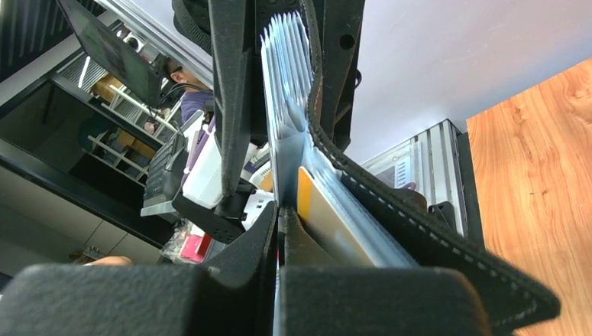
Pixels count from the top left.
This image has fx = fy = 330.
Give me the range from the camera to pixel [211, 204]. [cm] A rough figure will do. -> Maybe 46 centimeters.
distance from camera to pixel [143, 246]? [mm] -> Pixel [143, 246] sits about 3886 millimeters away.
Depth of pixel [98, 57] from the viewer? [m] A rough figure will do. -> Roughly 0.71 meters from the viewpoint.
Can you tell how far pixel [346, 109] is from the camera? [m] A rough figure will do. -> That's 0.19 meters.
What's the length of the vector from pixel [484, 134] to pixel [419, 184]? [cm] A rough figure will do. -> Best guess: 14 centimeters.
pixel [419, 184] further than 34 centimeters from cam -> Yep
